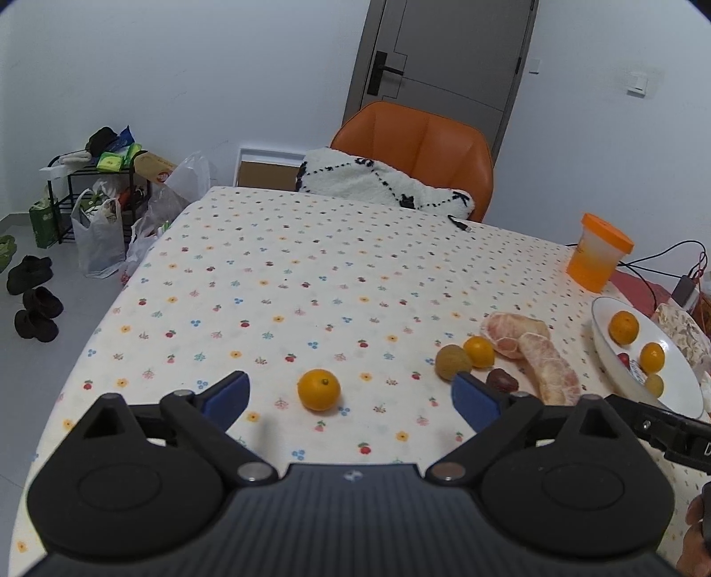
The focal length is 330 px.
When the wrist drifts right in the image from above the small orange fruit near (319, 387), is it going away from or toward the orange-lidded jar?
Toward.

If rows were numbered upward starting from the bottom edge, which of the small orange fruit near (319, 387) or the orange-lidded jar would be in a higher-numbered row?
The orange-lidded jar.

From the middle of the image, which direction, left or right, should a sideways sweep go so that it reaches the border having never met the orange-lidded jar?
Left.

